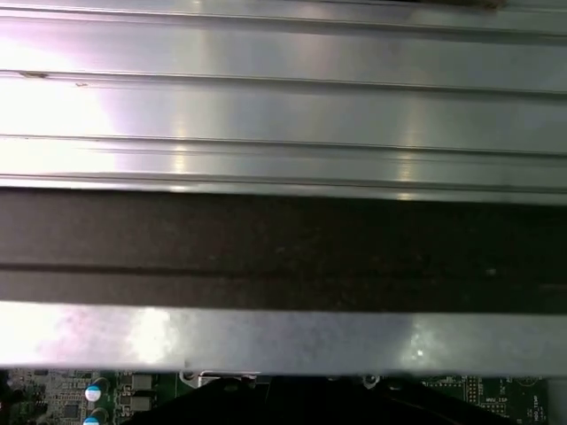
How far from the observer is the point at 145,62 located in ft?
0.702

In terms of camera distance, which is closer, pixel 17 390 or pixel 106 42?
pixel 17 390

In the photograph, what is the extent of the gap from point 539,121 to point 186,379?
0.868 feet

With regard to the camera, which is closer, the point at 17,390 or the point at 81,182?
the point at 17,390

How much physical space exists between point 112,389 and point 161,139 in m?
0.142

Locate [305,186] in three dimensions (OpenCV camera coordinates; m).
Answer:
(0.014, -0.019, 0.221)

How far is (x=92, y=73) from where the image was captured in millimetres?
213

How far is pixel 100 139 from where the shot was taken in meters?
0.216

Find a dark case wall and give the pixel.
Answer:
(283,249)

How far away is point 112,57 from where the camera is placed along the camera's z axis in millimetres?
213

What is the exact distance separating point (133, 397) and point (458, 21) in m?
0.288

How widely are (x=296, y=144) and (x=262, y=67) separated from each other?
0.052 metres

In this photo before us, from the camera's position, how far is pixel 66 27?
212 millimetres

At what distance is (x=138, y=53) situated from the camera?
0.701ft

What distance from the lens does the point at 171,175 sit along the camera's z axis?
218mm

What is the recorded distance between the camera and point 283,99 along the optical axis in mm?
221

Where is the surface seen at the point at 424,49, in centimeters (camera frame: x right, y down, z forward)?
(9.0, -10.8, 22.2)
